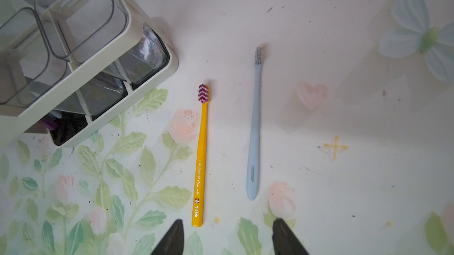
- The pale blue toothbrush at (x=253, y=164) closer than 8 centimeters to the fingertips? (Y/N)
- N
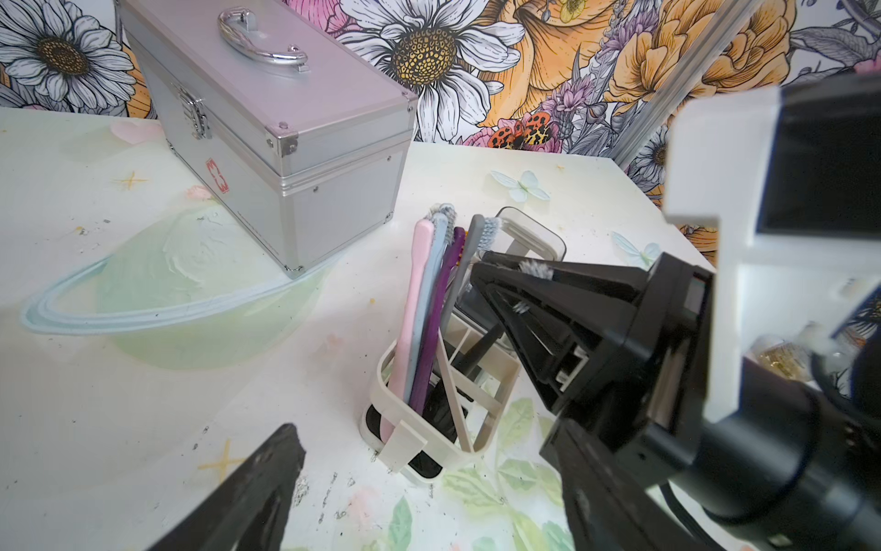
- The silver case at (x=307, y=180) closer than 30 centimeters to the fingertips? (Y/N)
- Y
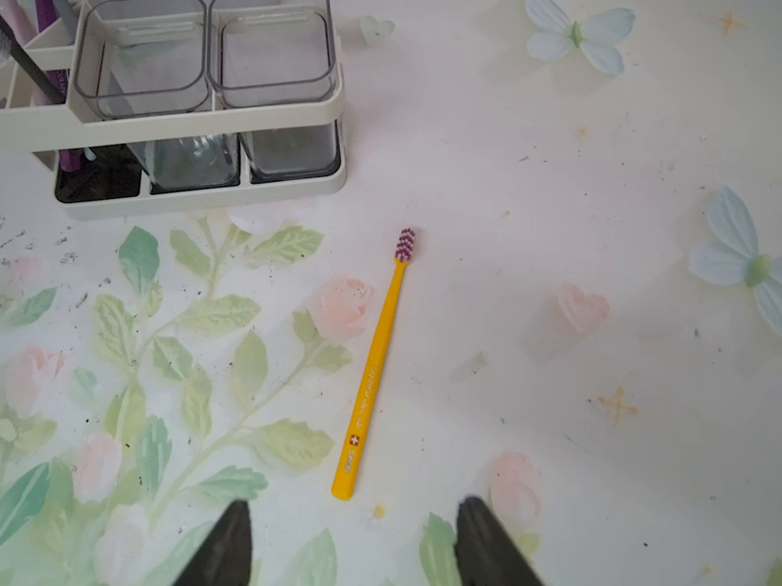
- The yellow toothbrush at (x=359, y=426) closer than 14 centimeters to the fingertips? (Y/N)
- N
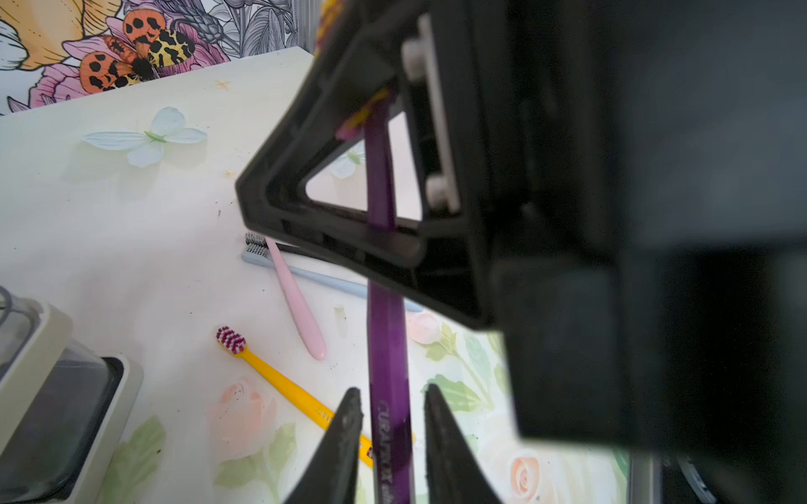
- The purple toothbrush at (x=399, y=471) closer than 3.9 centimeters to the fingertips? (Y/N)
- Y
